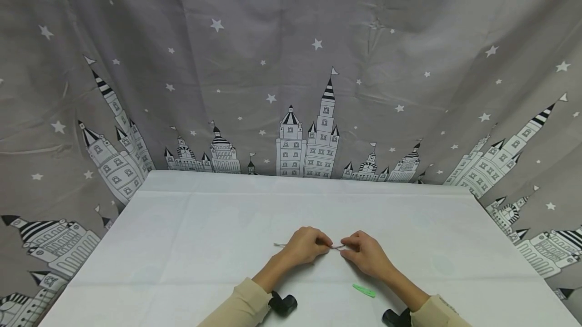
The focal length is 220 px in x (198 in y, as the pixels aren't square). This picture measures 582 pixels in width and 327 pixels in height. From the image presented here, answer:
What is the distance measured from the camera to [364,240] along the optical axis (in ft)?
1.551

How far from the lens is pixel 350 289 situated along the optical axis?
452 mm

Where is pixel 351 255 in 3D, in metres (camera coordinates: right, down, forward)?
(0.111, 0.222, 0.476)

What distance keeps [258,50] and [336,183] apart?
0.448 meters

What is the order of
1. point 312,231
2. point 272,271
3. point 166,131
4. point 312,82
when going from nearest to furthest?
point 272,271 < point 312,231 < point 312,82 < point 166,131

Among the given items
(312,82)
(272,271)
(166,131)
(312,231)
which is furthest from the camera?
(166,131)

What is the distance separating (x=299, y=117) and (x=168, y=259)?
0.492 metres

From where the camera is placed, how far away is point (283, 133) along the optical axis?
0.650m

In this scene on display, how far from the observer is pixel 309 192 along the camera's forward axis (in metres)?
0.644

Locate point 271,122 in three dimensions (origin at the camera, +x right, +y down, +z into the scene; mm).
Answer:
(-83, -130, 628)

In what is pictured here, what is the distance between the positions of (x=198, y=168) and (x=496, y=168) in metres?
0.924

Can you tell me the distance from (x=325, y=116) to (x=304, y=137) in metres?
0.096

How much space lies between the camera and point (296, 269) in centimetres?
47.7

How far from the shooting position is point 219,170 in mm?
723

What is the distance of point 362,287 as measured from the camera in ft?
1.490

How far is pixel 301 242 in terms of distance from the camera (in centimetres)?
44.2

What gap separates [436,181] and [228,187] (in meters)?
0.678

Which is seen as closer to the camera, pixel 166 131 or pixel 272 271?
pixel 272 271

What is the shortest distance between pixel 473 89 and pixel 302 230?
53.6 centimetres

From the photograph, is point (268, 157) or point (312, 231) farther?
point (268, 157)

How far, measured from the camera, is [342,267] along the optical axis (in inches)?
19.30

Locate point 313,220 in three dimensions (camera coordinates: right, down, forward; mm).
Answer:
(34, 167, 574)

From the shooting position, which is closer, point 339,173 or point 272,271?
point 272,271
